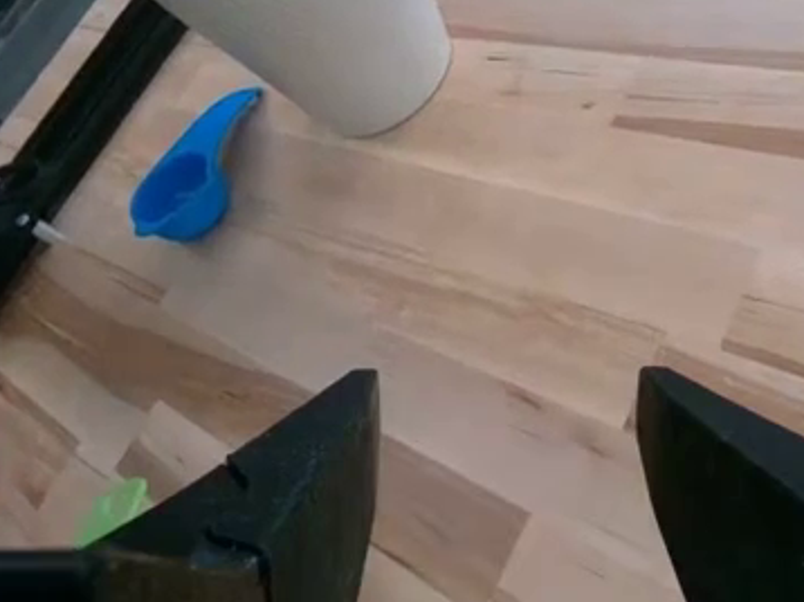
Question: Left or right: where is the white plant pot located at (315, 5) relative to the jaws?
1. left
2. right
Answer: 1. left

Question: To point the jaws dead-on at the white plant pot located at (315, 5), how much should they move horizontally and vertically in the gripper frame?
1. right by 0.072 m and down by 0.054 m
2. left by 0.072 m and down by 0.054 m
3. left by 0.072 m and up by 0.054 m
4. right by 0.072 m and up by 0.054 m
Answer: 3. left by 0.072 m and up by 0.054 m

